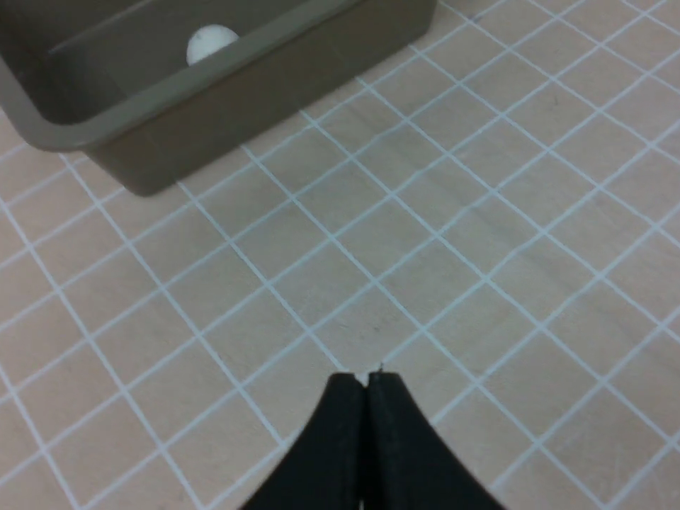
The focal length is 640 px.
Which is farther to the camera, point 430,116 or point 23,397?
point 430,116

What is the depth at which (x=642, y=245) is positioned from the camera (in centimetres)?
34.9

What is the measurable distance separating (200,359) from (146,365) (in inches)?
1.15

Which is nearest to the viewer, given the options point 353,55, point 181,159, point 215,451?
point 215,451

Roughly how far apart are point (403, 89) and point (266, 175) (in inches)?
4.36

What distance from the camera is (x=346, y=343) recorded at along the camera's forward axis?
33.5 cm

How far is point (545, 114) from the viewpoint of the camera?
0.41 m

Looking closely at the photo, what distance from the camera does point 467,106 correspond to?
1.365 ft

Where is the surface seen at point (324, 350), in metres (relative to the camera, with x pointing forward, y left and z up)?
(0.334, 0.008, -0.050)

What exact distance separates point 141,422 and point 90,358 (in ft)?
0.16

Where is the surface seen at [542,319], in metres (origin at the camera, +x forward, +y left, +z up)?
(0.331, -0.106, -0.033)

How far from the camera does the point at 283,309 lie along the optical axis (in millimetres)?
350

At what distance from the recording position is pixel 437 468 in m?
0.08

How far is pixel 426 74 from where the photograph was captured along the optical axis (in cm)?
43.4

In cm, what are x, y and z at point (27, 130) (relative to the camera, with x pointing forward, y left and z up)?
(31.5, 15.1, 6.0)

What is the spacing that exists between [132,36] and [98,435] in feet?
0.96

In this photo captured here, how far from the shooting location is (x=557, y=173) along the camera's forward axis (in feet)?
1.25

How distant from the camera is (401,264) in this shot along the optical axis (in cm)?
35.6

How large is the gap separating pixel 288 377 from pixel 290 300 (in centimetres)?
4.4

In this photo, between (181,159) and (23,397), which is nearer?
(23,397)

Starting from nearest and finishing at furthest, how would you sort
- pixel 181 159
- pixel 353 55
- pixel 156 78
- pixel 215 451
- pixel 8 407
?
1. pixel 215 451
2. pixel 8 407
3. pixel 181 159
4. pixel 353 55
5. pixel 156 78

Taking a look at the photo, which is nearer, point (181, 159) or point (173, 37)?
point (181, 159)

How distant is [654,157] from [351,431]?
353 millimetres
